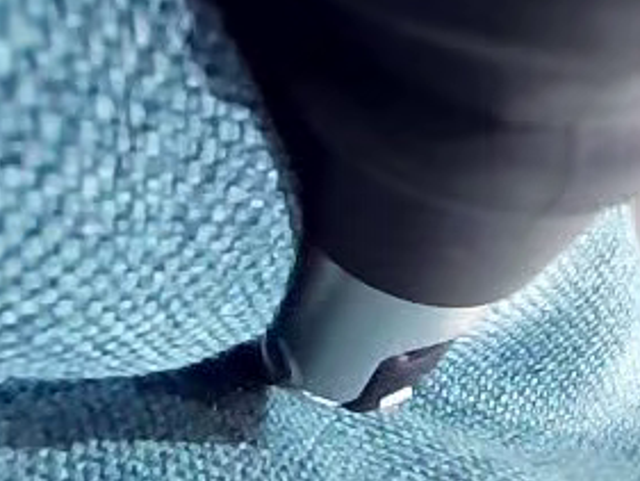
Which is closer: point (x=543, y=242), point (x=620, y=457)?
point (x=543, y=242)
What distance separates point (x=397, y=194) from the camera in mm? A rough figure will do.
76 mm
Find the real distance, not the image one, between point (x=62, y=106) and point (x=260, y=400). Give it in mm. A rough figure will do.
42 mm
If you measured from the camera, would point (x=534, y=397) or point (x=260, y=400) be closer?
point (x=260, y=400)
Quick one: depth of point (x=62, y=106) in mm? A rough figure will do.
60 mm
Taking depth into account, what's the distance between point (x=534, y=397) and point (x=126, y=51) in mm? A rough figure will do.
82 mm
Camera distance of point (x=126, y=51) in mm? A rough figure will do.
57 mm
